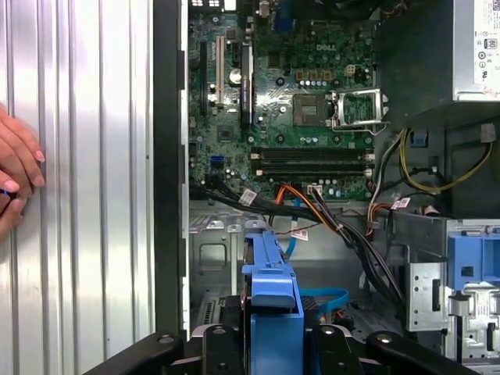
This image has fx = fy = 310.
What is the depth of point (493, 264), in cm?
26.7
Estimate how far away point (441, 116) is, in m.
0.34
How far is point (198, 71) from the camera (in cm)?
40.2
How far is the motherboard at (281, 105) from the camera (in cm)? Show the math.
True span ≈ 20.3 cm
Opposite edges: (279, 185), (283, 31)
Apparent span = √((283 - 279)² + (185 - 31)²) = 154 px
Distance = focal length × true span / apparent span = 310 × 20.3 / 154 = 40.9 cm
